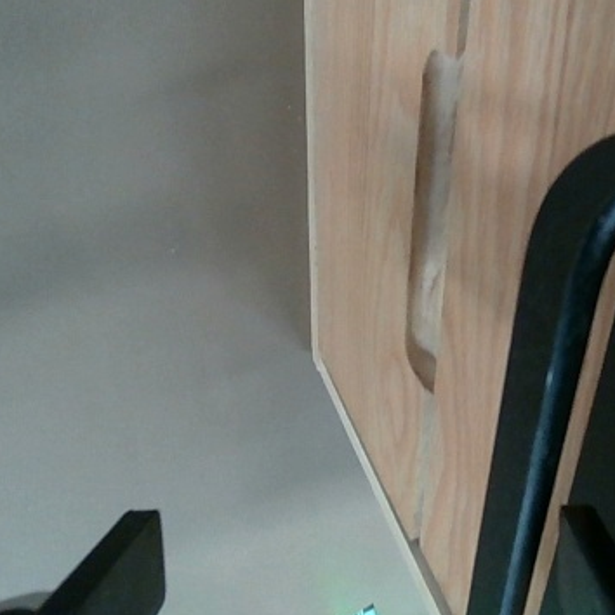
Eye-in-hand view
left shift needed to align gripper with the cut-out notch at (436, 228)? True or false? False
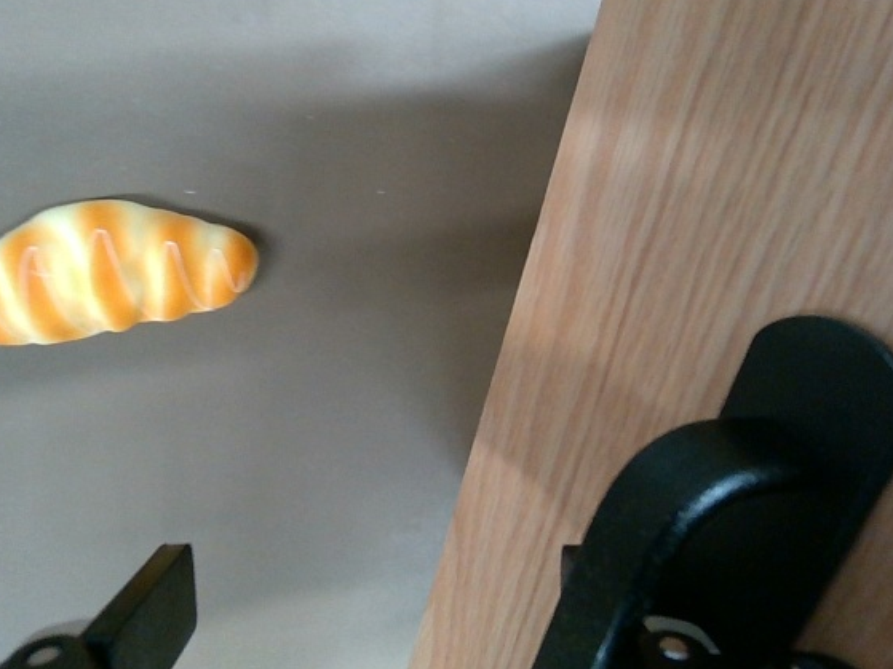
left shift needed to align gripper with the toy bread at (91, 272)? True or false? True
